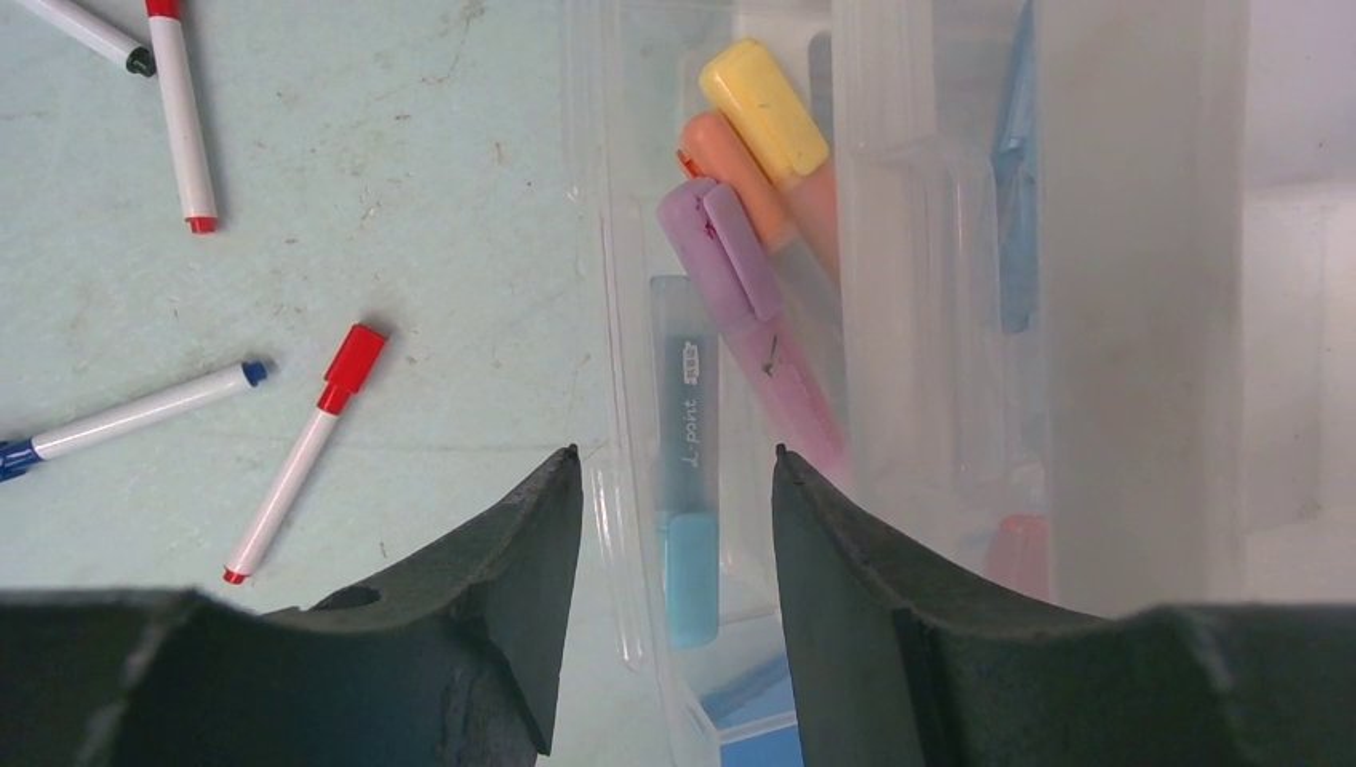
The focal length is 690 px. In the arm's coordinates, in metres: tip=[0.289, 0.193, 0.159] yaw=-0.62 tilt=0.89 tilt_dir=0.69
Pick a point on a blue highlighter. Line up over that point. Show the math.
Blue highlighter: at (685, 328)
Spot straight below the gripper: (572, 408)
Offset right in the picture ≈ 0.021 m
Offset up in the picture ≈ 0.031 m
Picture right, in the arm's axes = (cos(yaw), sin(yaw)) = (cos(-0.62), sin(-0.62)) = (0.814, -0.581)
Picture up, in the arm's axes = (-sin(yaw), cos(yaw)) = (0.581, 0.814)
Move = offset right × picture right + offset up × picture up = 0.021 × (0.814, -0.581) + 0.031 × (0.581, 0.814) = (0.035, 0.013) m
New position = tip + move = (0.289, 0.193) + (0.035, 0.013) = (0.324, 0.206) m
Distance to move = √(0.035² + 0.013²) = 0.037 m
Lined up to begin with (within 0.02 m)? 0.037 ≥ 0.02, so no
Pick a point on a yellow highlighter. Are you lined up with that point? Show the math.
Yellow highlighter: at (745, 87)
Spot straight below the gripper: (572, 408)
Offset right in the picture ≈ 0.039 m
Offset up in the picture ≈ 0.104 m
Picture right, in the arm's axes = (cos(yaw), sin(yaw)) = (cos(-0.62), sin(-0.62)) = (0.814, -0.581)
Picture up, in the arm's axes = (-sin(yaw), cos(yaw)) = (0.581, 0.814)
Move = offset right × picture right + offset up × picture up = 0.039 × (0.814, -0.581) + 0.104 × (0.581, 0.814) = (0.092, 0.062) m
New position = tip + move = (0.289, 0.193) + (0.092, 0.062) = (0.381, 0.255) m
Distance to move = √(0.092² + 0.062²) = 0.111 m
Lined up (within 0.02 m)? 0.111 ≥ 0.02, so no
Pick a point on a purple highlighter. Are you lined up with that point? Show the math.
Purple highlighter: at (704, 219)
Spot straight below the gripper: (572, 408)
Offset right in the picture ≈ 0.022 m
Offset up in the picture ≈ 0.061 m
Picture right, in the arm's axes = (cos(yaw), sin(yaw)) = (cos(-0.62), sin(-0.62)) = (0.814, -0.581)
Picture up, in the arm's axes = (-sin(yaw), cos(yaw)) = (0.581, 0.814)
Move = offset right × picture right + offset up × picture up = 0.022 × (0.814, -0.581) + 0.061 × (0.581, 0.814) = (0.053, 0.037) m
New position = tip + move = (0.289, 0.193) + (0.053, 0.037) = (0.342, 0.230) m
Distance to move = √(0.053² + 0.037²) = 0.065 m
Lined up (within 0.02 m)? 0.065 ≥ 0.02, so no
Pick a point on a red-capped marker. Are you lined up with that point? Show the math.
Red-capped marker: at (365, 342)
Spot straight below the gripper: (572, 408)
Offset right in the picture ≈ -0.079 m
Offset up in the picture ≈ 0.027 m
Picture right, in the arm's axes = (cos(yaw), sin(yaw)) = (cos(-0.62), sin(-0.62)) = (0.814, -0.581)
Picture up, in the arm's axes = (-sin(yaw), cos(yaw)) = (0.581, 0.814)
Move = offset right × picture right + offset up × picture up = -0.079 × (0.814, -0.581) + 0.027 × (0.581, 0.814) = (-0.049, 0.068) m
New position = tip + move = (0.289, 0.193) + (-0.049, 0.068) = (0.240, 0.261) m
Distance to move = √((-0.049)² + 0.068²) = 0.084 m
Lined up (within 0.02 m)? 0.084 ≥ 0.02, so no
